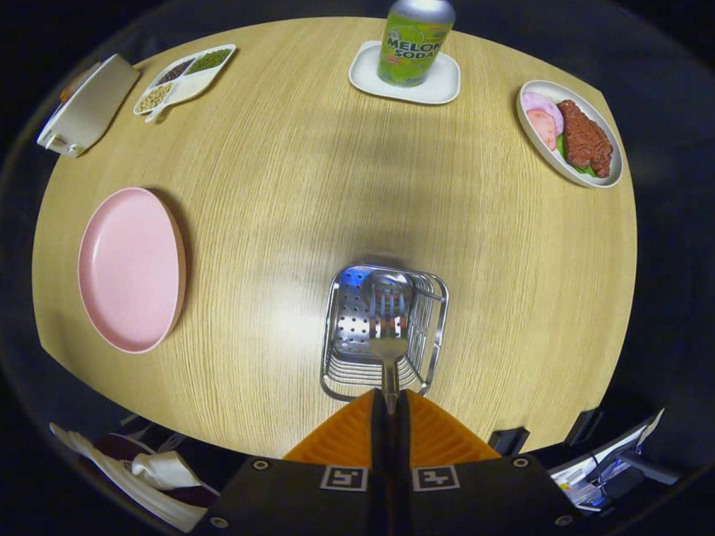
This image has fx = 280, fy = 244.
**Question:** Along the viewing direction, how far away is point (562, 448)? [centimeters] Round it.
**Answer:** 26 cm.

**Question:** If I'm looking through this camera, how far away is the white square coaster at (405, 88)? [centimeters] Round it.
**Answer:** 26 cm.

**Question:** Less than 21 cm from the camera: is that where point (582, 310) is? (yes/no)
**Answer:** No.

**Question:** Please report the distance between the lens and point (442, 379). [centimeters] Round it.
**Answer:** 26 cm.

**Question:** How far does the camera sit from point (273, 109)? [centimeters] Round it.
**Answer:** 27 cm.

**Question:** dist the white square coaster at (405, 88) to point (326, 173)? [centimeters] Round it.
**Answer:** 16 cm.

